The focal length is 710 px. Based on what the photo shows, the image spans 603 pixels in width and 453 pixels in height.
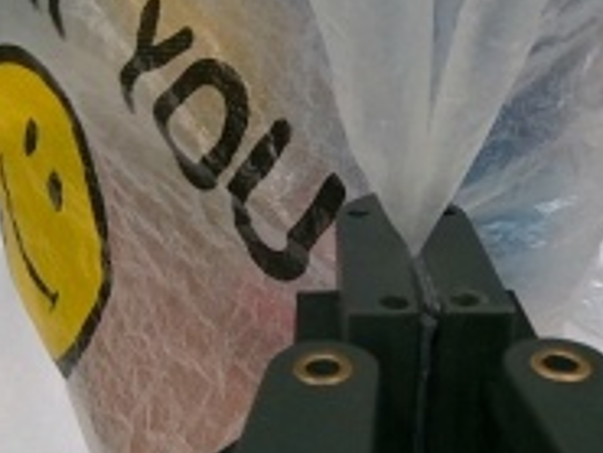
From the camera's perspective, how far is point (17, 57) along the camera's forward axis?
7.84 inches

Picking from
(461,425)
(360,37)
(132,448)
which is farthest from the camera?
(132,448)

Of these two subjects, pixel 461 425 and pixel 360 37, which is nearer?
pixel 461 425

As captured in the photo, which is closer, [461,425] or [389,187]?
[461,425]

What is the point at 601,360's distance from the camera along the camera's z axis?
0.07m

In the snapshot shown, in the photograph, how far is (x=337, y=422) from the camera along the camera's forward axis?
63mm

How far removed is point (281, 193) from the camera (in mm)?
133

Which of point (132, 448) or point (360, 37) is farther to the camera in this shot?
point (132, 448)

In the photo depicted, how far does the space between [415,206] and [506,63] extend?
0.089ft

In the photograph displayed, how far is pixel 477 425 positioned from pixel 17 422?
20.9cm

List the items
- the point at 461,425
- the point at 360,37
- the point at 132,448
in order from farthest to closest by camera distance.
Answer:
the point at 132,448
the point at 360,37
the point at 461,425

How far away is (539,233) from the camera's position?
0.15 metres

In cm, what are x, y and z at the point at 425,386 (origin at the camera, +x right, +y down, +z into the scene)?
(1.4, 1.8, 8.1)

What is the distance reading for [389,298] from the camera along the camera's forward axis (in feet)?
0.27

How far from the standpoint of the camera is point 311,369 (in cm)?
7.2

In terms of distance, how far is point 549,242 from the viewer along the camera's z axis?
0.506 ft

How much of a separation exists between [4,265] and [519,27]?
25.7 cm

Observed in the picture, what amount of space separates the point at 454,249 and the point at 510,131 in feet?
0.15

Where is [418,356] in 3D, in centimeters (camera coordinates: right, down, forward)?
(1.3, 1.4, 7.9)

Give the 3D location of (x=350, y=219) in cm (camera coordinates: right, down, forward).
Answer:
(0.7, -0.1, 10.6)

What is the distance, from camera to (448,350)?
7.8cm

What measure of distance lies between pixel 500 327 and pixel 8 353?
0.770ft

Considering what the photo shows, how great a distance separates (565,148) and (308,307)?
77 mm
